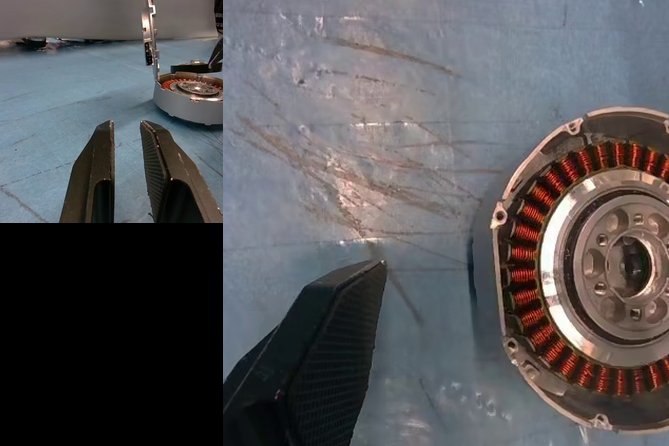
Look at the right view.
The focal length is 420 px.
Prompt: What's the depth to the housing @ [613, 321]?
Response: 11.7 cm

Prompt: Let me know the depth of pixel [455, 117].
Response: 14.1 cm

Prompt: For this image, determine the depth of pixel [351, 267].
Response: 9.6 cm

Prompt: What depth would a depth sensor at the camera report for pixel [430, 80]?
Response: 14.1 cm

